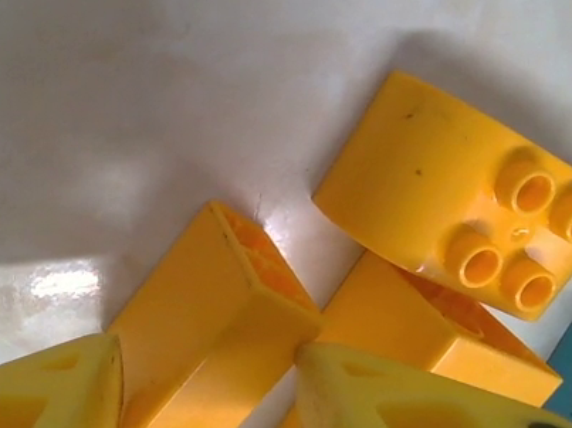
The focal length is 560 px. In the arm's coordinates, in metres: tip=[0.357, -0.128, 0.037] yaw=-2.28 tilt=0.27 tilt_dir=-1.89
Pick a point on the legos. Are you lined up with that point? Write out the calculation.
Legos: at (459, 200)
Going straight down, the gripper lands at: (212, 364)
Gap right in the picture ≈ 0.047 m
Gap up in the picture ≈ 0.023 m
Picture right, in the arm's axes = (cos(yaw), sin(yaw)) = (cos(-2.28), sin(-2.28)) = (-0.651, -0.759)
Picture up, in the arm's axes = (-sin(yaw), cos(yaw)) = (0.759, -0.651)
Move = gap right · picture right + gap up · picture up = 0.047 · (-0.651, -0.759) + 0.023 · (0.759, -0.651) = (-0.013, -0.051) m
New position = tip + move = (0.357, -0.128) + (-0.013, -0.051) = (0.344, -0.179) m
Length of the move = √((-0.013)² + (-0.051)²) = 0.053 m
Lined up (within 0.02 m)? 0.053 ≥ 0.02, so no
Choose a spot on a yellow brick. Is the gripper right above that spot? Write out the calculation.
Yellow brick: at (215, 305)
Going straight down, the gripper lands at: (212, 364)
Gap right in the picture ≈ 0.000 m
Gap up in the picture ≈ 0.012 m
Picture right, in the arm's axes = (cos(yaw), sin(yaw)) = (cos(-2.28), sin(-2.28)) = (-0.651, -0.759)
Picture up, in the arm's axes = (-sin(yaw), cos(yaw)) = (0.759, -0.651)
Move = gap right · picture right + gap up · picture up = 0.000 · (-0.651, -0.759) + 0.012 · (0.759, -0.651) = (0.009, -0.008) m
New position = tip + move = (0.357, -0.128) + (0.009, -0.008) = (0.366, -0.136) m
Length of the move = √(0.009² + (-0.008)²) = 0.012 m
Lined up (within 0.02 m)? 0.012 < 0.02, so yes
